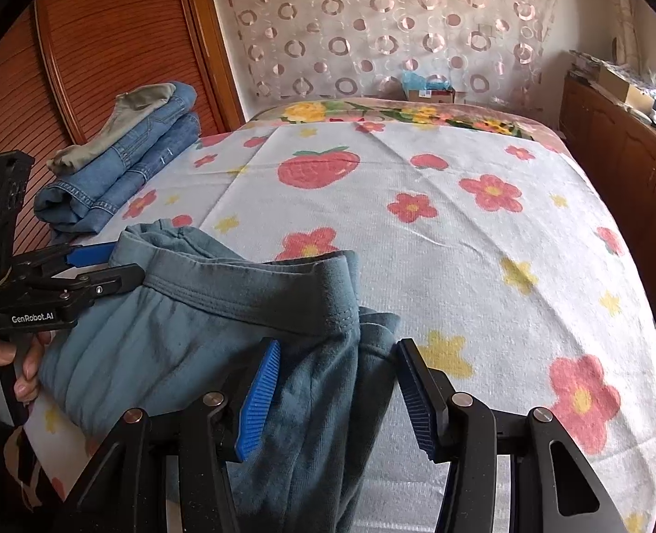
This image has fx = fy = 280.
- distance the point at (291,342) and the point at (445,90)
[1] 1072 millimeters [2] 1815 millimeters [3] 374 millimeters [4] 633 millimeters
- 2
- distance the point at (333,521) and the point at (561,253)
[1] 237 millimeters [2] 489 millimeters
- 1
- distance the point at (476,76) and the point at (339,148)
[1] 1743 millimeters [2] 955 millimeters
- 1
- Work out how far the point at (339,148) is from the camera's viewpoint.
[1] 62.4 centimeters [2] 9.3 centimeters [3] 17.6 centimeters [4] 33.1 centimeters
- 4
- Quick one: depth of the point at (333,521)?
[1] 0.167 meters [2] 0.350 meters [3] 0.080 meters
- 3
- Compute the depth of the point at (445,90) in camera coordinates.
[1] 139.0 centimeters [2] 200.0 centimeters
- 1
